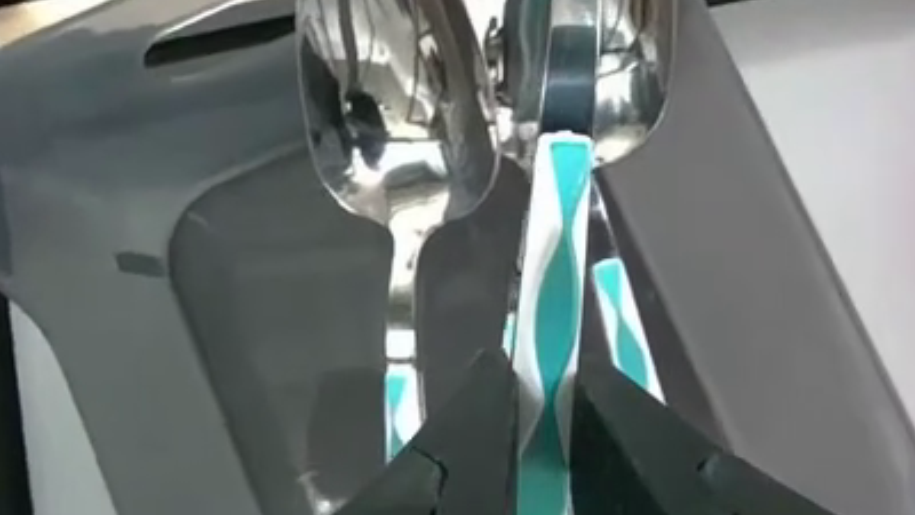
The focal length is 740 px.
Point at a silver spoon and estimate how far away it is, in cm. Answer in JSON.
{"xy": [392, 72], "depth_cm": 13.2}
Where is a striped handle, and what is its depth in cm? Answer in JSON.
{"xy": [554, 236], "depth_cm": 10.3}
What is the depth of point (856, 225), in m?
0.20
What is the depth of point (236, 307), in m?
0.20
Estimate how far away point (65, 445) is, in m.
0.19
